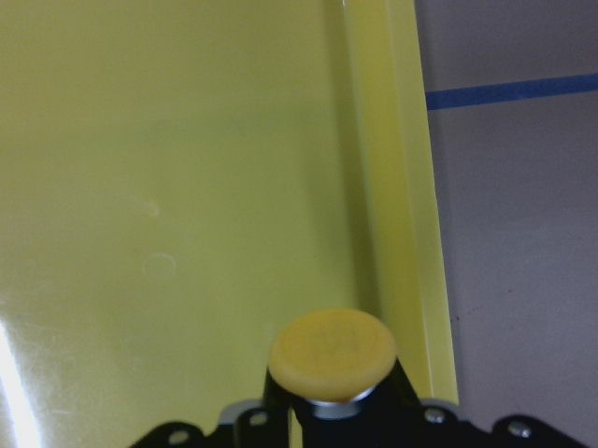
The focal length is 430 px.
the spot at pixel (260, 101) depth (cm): 21.4
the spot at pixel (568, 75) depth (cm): 24.0
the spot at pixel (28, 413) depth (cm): 20.2
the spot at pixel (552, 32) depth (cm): 23.8
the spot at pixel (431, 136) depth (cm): 22.9
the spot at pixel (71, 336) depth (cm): 20.4
